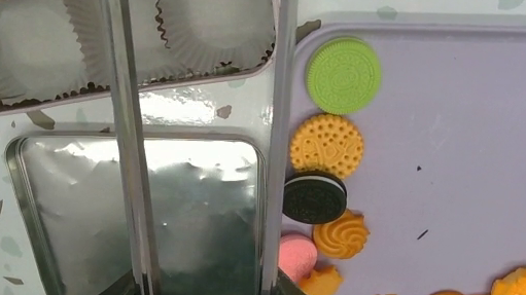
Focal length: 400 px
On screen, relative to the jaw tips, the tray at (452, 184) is higher.
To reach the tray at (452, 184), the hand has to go right.
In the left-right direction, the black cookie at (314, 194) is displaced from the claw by 2.5 inches right.
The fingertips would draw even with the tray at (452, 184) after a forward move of 4.4 inches.
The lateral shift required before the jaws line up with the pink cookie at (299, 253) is 2.3 inches right.
